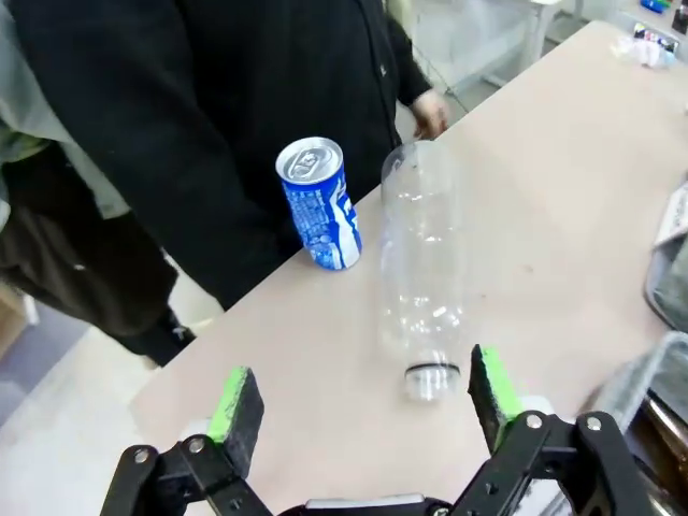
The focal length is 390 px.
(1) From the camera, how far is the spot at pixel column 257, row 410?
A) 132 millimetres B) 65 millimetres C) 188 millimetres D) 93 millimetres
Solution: A
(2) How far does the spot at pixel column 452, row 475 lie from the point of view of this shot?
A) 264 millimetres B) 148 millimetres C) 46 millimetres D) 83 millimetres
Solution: A
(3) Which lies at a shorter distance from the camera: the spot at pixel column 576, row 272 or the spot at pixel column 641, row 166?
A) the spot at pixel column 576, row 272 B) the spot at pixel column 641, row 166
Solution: A
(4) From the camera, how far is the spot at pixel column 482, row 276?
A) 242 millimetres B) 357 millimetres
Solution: B
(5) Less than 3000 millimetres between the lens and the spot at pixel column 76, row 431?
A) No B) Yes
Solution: B
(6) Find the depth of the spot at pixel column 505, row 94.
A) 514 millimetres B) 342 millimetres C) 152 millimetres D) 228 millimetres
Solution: A
